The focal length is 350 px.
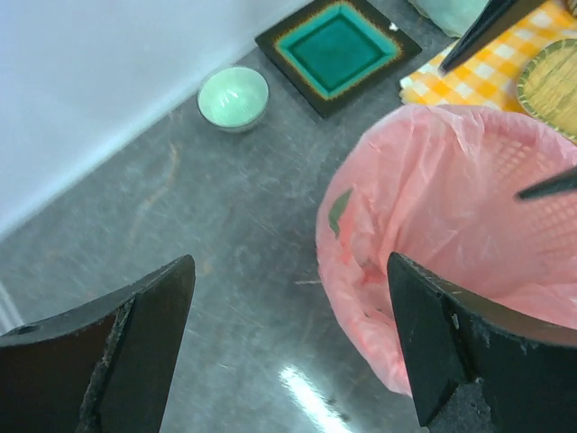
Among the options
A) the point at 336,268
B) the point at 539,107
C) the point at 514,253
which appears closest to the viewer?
the point at 336,268

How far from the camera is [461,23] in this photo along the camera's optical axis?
575 millimetres

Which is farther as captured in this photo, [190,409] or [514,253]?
[190,409]

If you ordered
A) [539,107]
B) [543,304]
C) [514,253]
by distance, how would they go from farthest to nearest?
1. [539,107]
2. [514,253]
3. [543,304]

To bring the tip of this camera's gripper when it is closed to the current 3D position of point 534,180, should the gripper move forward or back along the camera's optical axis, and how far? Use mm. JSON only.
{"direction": "forward", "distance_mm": 167}

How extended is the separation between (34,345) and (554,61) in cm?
72.6

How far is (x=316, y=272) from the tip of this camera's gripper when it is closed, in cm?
36.9

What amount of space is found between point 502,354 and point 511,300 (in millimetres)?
339

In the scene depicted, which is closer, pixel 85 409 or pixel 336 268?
pixel 85 409

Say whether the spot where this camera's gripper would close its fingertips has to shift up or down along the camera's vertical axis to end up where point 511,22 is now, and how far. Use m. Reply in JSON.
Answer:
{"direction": "up", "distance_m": 0.118}

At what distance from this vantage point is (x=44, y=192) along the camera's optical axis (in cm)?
58.0

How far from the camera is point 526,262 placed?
347 mm

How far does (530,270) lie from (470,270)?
58 mm

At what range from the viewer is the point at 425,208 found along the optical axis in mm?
376

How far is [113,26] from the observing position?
1.537ft

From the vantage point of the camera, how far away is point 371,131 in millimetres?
321

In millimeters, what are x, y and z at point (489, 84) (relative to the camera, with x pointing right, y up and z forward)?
(318, 217, 569)

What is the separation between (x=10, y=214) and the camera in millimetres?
569

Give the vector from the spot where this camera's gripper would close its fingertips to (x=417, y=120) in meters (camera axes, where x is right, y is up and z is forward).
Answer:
(0.112, 0.105, 0.164)

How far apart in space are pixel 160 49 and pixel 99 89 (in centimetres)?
10.9

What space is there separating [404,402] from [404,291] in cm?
40.4

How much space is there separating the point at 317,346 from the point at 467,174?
0.962ft

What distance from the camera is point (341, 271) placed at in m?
0.29

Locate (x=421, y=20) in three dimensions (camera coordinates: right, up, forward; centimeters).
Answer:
(22.8, 35.3, 62.5)

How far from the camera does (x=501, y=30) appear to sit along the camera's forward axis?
0.590 ft

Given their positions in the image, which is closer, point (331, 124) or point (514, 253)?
point (514, 253)

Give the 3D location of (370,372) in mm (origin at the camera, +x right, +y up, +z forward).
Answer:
(102, -205, 467)
